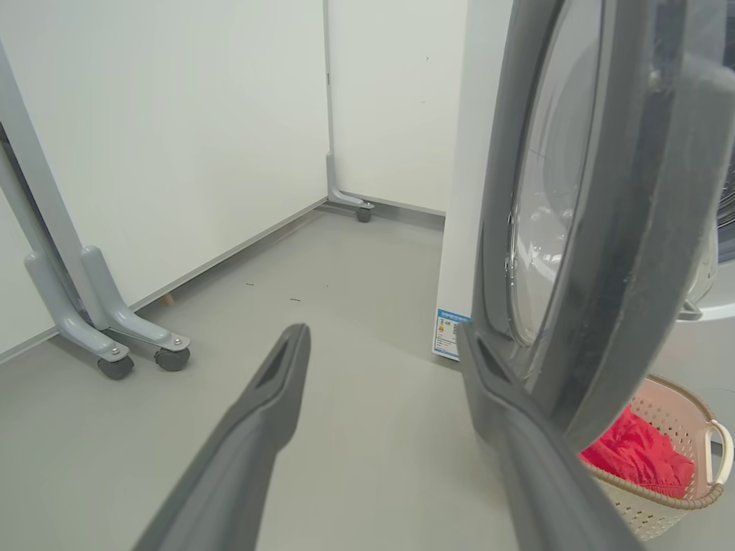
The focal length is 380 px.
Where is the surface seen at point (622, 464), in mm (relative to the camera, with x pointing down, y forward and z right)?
(233, 449, 314)

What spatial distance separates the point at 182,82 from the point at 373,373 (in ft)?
2.159

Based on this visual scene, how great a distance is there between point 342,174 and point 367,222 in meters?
0.172

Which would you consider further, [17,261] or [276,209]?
[276,209]

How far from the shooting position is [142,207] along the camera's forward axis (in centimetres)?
70.8

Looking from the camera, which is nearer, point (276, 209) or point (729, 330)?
point (729, 330)

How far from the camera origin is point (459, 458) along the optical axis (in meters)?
0.544

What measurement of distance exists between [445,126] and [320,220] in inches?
18.32

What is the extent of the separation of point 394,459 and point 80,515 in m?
0.398

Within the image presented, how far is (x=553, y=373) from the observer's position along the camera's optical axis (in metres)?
0.134

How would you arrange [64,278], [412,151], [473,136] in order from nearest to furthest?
[473,136] < [64,278] < [412,151]

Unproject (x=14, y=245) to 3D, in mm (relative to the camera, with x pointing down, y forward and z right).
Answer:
(-49, 590, -569)

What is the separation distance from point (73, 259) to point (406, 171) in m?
0.800

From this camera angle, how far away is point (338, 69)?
101.1 cm

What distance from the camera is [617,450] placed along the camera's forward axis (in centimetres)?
46.6

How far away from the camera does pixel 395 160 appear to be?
3.492ft

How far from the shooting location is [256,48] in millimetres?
813

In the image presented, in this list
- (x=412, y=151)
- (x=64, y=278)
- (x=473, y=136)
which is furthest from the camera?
(x=412, y=151)

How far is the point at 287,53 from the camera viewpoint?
0.887 metres

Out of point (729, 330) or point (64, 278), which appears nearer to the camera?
point (729, 330)

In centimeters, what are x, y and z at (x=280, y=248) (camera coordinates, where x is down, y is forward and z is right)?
(-7.4, 100.6, -23.2)

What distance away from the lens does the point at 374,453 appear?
0.543 metres

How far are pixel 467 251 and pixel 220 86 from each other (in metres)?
0.618
